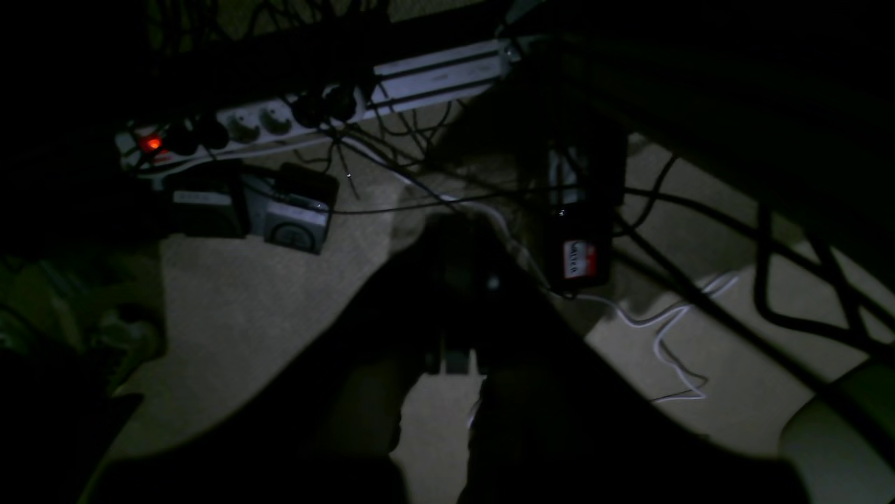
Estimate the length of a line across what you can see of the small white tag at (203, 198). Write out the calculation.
Physical size: about 8.7 cm
Edge pixels: (173, 196), (231, 200)
Size in the image = sqrt((231 - 173)^2 + (200 - 196)^2) = 58 px
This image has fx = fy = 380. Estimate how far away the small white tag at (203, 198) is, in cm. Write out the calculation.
Depth = focal length * physical size / size in the image = 380 * 8.7 / 58 = 57.0 cm
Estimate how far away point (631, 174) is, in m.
0.67
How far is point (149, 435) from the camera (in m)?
0.99
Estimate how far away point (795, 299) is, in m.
0.84
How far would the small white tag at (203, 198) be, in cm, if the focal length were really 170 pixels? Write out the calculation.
Depth = focal length * physical size / size in the image = 170 * 8.7 / 58 = 25.5 cm
